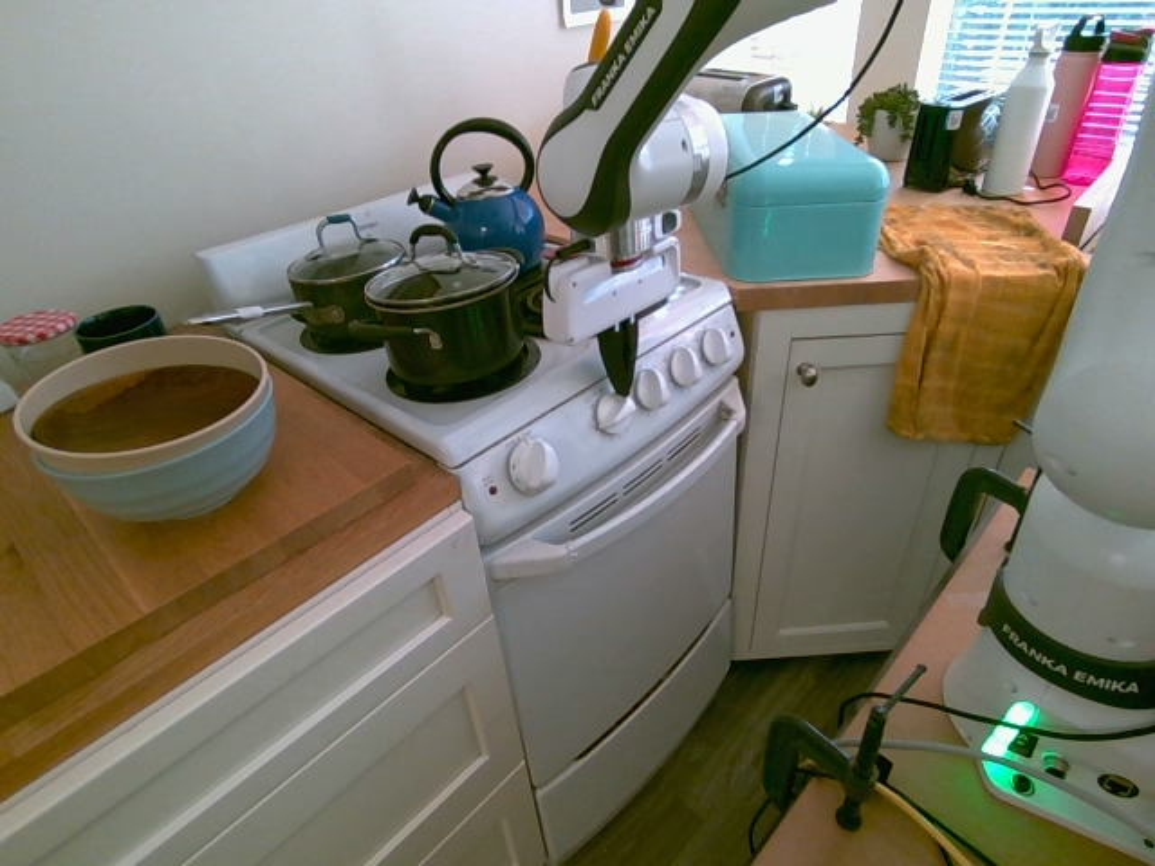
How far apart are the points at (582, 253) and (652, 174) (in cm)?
15.3
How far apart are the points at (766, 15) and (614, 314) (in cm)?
34.7
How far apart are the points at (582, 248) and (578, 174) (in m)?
0.16
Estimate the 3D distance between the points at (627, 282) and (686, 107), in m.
0.20
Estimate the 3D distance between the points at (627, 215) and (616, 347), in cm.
21.8
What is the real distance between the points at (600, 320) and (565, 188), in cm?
19.5
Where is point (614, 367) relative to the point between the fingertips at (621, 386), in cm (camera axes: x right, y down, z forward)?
-1.0, -2.1, -2.5
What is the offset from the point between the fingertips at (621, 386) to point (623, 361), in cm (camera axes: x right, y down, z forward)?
0.0, -2.7, -3.1
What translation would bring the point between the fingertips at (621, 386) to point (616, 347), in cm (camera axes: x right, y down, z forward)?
-0.9, -4.1, -4.9
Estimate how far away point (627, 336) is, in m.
0.81
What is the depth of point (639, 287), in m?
0.79
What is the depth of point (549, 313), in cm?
72.7
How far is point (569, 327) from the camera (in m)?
0.72
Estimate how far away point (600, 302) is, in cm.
74.6
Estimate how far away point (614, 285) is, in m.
0.76
